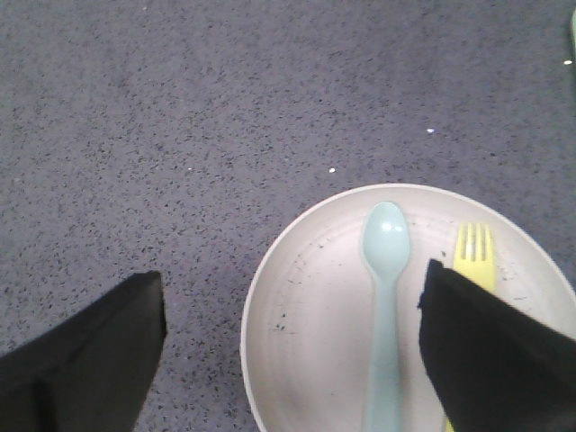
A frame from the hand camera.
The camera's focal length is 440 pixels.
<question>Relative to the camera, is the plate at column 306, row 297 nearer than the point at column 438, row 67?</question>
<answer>Yes.</answer>
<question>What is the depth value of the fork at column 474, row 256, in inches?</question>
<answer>Maybe 11.4 inches.</answer>
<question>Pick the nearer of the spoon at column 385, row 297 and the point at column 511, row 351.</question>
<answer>It's the point at column 511, row 351.</answer>
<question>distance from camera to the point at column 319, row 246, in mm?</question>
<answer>306 millimetres or so.</answer>
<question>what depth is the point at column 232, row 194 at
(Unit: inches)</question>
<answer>13.2 inches from the camera.</answer>
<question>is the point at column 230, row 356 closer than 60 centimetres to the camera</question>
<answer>Yes.</answer>
